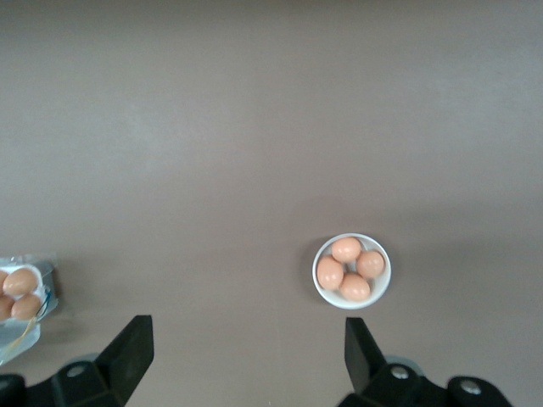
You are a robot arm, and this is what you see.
Say how far the tool tip is from the white bowl at 379,291. Measure in cm. Leave out the unit.
Answer: 39.2
